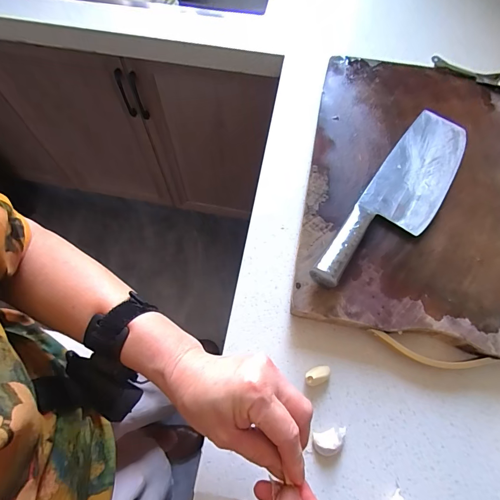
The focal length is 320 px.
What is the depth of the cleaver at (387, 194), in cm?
39.5
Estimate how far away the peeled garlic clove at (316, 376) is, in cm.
34.8
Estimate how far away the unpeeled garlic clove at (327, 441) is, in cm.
32.7
